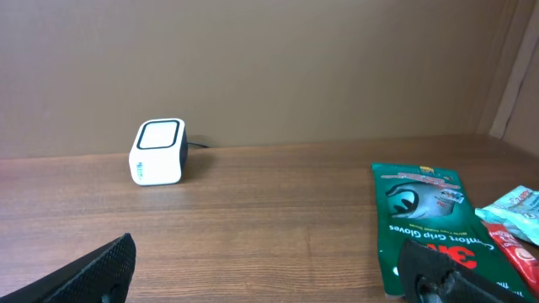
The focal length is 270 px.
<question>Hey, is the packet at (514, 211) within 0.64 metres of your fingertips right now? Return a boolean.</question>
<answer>True</answer>
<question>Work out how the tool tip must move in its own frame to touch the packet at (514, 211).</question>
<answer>0.312 metres to the right, 0.141 metres down, 0.210 metres forward</answer>
